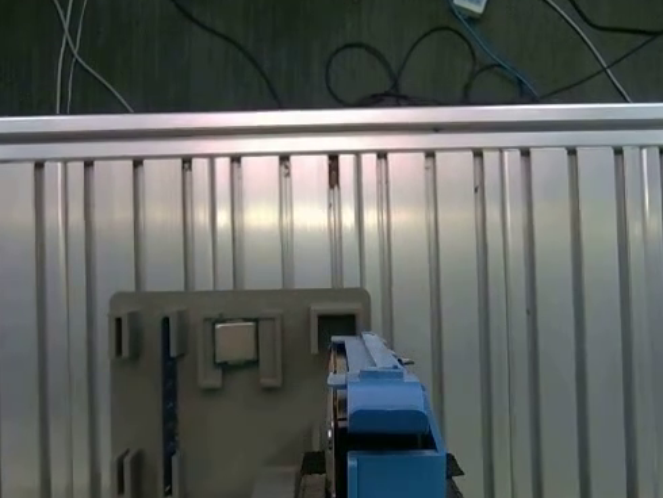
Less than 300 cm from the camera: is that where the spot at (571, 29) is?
yes
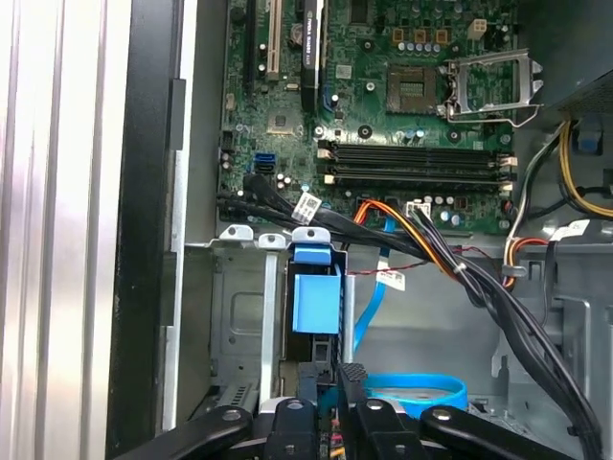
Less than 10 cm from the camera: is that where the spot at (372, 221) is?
no
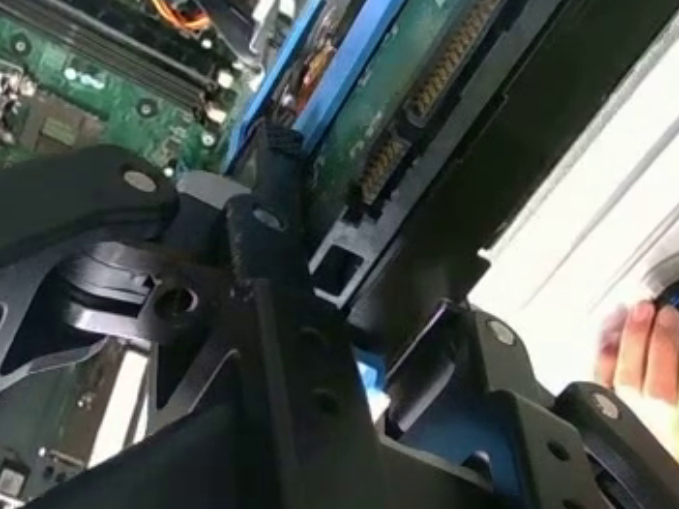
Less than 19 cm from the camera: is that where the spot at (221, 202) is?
yes
